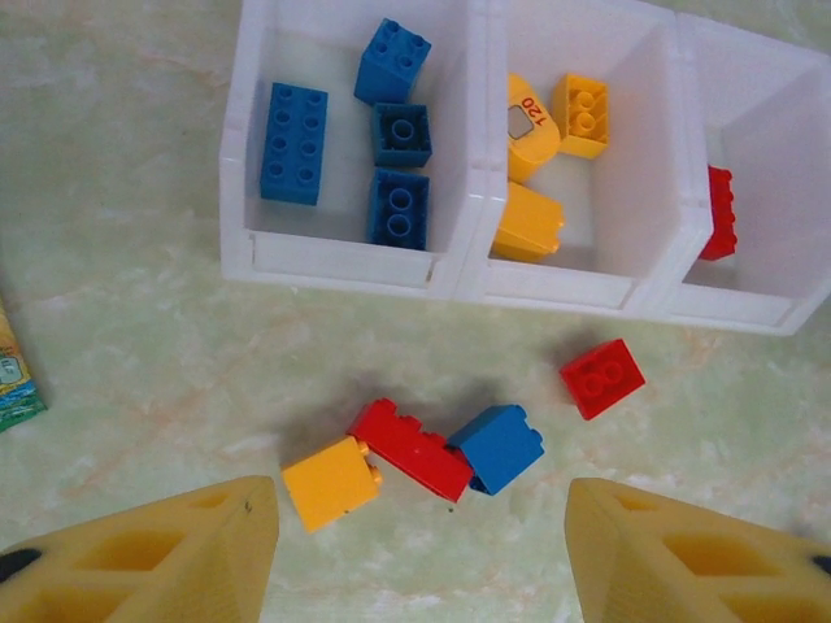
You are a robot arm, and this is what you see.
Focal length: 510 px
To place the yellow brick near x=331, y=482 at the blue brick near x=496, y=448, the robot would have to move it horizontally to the right in the image.
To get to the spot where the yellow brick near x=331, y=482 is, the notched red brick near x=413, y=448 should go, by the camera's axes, 4 cm to the left, 1 cm down and 1 cm back.
